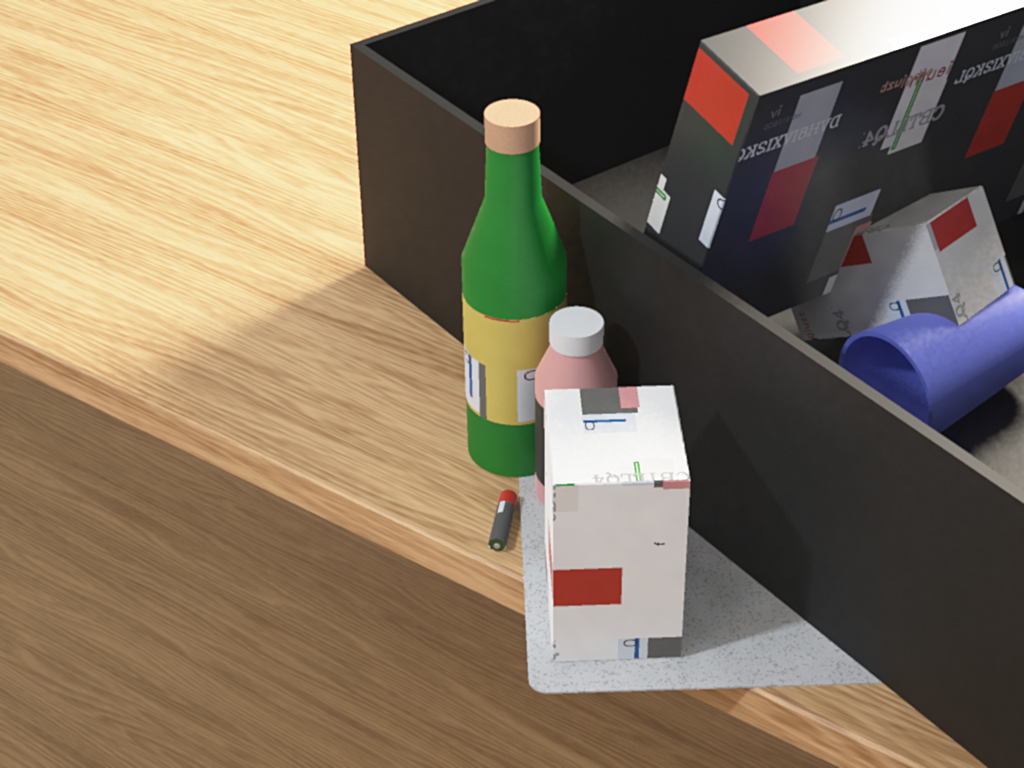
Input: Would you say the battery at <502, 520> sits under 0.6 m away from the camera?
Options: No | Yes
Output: No
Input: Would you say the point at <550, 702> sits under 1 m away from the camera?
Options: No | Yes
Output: No
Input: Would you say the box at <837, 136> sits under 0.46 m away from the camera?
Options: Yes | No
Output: No
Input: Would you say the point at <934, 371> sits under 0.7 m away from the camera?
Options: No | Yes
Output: No
